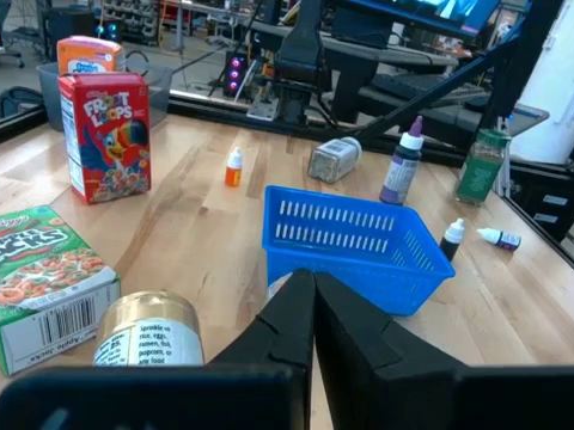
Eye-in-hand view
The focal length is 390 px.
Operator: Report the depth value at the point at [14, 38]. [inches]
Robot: 136.1
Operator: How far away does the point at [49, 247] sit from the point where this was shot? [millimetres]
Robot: 281
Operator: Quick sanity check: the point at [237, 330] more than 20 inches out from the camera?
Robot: no
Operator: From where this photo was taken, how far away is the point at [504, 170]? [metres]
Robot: 0.675
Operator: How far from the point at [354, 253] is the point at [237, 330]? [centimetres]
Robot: 18.4
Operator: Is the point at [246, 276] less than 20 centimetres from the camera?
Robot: no
